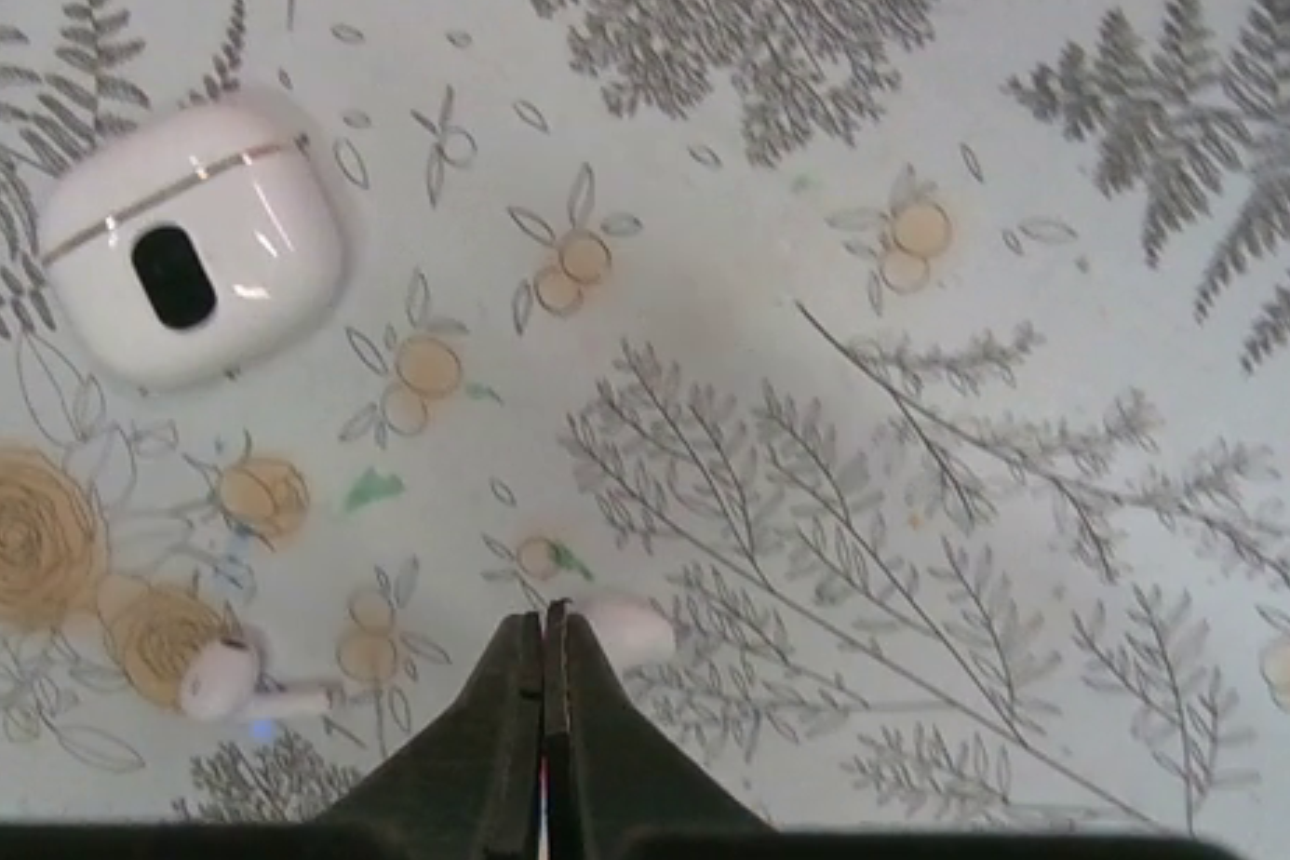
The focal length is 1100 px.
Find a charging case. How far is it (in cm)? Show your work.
Location: (191, 235)
Edges: (54, 294), (330, 196)
Size in pixels = √((330 - 54)² + (294 - 196)²) = 293 px
Real size ≈ 5.4 cm
Depth = focal length × real size / size in pixels = 1100 × 5.4 / 293 = 20.3 cm
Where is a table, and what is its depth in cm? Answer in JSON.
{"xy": [836, 235], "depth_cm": 19.9}
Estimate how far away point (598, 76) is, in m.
0.200
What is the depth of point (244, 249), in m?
0.192
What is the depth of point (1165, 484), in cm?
19.8
